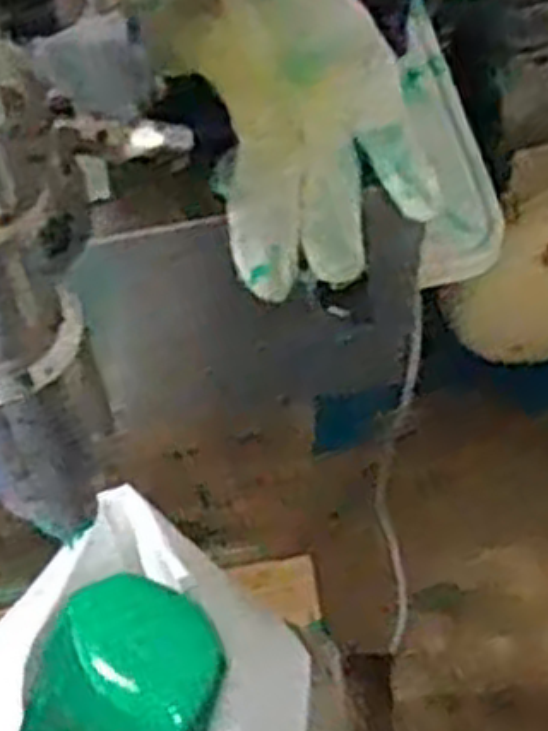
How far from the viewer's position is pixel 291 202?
487 mm

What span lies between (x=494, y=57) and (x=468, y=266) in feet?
1.892

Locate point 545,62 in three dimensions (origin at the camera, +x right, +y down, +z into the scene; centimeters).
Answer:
(25.2, -27.9, 119.8)

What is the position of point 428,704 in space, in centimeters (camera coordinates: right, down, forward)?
(16.8, 36.6, 128.5)

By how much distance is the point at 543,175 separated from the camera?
4.343 ft

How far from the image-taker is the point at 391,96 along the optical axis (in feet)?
1.661

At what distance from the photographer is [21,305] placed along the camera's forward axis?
0.288 m

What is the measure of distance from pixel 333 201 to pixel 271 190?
1.07 inches

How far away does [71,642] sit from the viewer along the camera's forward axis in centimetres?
51.7

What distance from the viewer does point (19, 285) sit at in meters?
0.286

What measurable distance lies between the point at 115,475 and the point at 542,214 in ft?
2.003

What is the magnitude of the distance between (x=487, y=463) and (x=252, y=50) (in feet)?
3.326

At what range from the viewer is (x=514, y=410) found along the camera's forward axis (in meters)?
1.421

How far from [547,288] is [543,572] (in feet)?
1.034

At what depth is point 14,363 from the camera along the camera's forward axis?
291mm

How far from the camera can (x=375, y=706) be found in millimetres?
1260

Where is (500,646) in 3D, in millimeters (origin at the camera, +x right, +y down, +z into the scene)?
(245, 302, 1294)

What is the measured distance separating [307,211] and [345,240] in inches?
0.79
